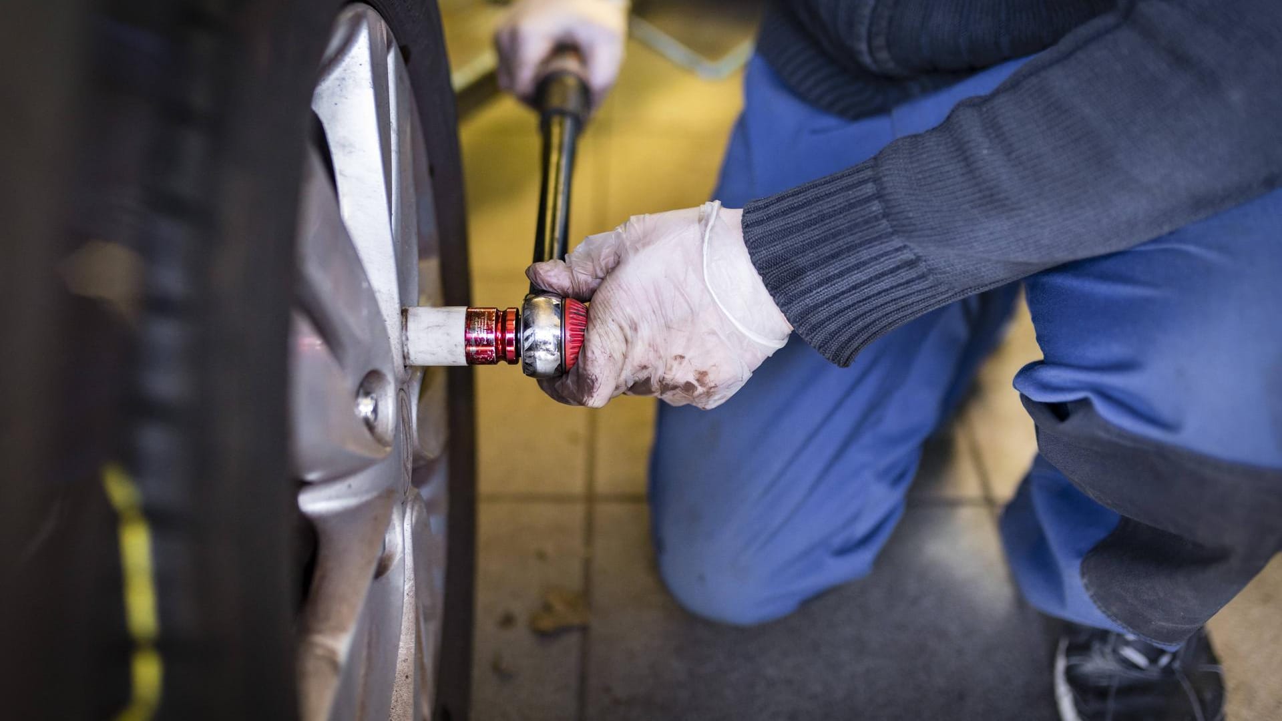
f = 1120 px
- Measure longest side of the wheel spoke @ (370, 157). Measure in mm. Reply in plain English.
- The maximum extent of the wheel spoke @ (370, 157) is roughly 184 millimeters.
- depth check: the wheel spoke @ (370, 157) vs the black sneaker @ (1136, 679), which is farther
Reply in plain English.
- Of the wheel spoke @ (370, 157) and the black sneaker @ (1136, 679), the one sitting further away is the black sneaker.
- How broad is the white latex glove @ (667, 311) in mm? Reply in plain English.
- To fit around the white latex glove @ (667, 311), the fingers should spread 103 millimeters.
